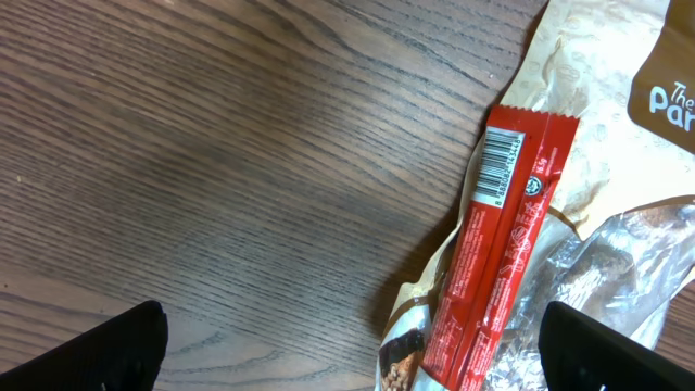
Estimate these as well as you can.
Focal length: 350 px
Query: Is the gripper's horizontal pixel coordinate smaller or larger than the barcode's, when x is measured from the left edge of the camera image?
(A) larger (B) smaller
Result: (B) smaller
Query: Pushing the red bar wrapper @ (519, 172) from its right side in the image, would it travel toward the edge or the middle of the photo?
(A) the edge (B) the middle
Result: (B) the middle
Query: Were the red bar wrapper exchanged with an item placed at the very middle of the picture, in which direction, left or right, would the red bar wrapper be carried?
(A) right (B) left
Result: (B) left
